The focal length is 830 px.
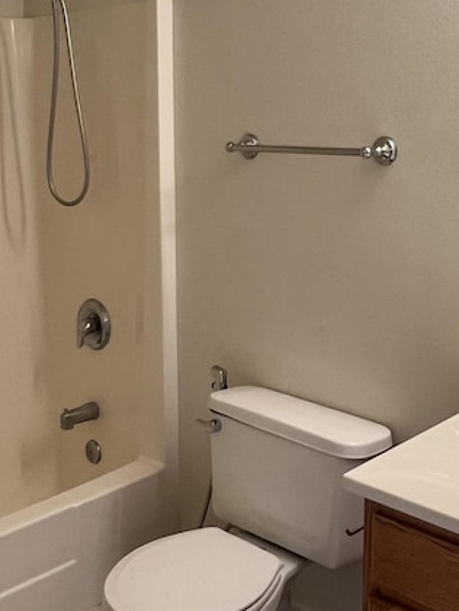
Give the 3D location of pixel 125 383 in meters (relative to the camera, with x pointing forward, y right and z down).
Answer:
(2.68, -0.33, 0.25)

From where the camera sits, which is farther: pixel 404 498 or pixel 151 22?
pixel 151 22

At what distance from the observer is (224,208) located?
7.56ft

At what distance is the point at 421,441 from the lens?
5.13 feet

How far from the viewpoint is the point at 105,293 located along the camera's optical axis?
270 centimetres

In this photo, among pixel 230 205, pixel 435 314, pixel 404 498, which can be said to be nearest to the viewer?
pixel 404 498

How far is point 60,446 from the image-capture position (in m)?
2.97

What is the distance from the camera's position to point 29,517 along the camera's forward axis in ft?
7.47

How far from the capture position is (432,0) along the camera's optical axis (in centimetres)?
174

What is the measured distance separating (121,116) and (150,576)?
134cm

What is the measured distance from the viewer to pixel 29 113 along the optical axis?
2819 mm

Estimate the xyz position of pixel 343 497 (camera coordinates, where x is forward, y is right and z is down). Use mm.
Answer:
(1952, 263, 439)

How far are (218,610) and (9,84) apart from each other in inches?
72.2

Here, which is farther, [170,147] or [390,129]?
[170,147]

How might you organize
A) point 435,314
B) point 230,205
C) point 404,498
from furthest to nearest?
point 230,205 > point 435,314 > point 404,498

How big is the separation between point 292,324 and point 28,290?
44.2 inches

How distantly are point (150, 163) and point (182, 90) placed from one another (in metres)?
0.23

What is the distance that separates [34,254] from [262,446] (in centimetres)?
123

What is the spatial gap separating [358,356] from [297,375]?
0.22m

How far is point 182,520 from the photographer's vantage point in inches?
105

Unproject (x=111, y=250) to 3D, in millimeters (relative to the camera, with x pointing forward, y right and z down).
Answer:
(2651, -375, -177)

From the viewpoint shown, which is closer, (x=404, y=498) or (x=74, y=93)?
(x=404, y=498)

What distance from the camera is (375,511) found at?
1444 mm
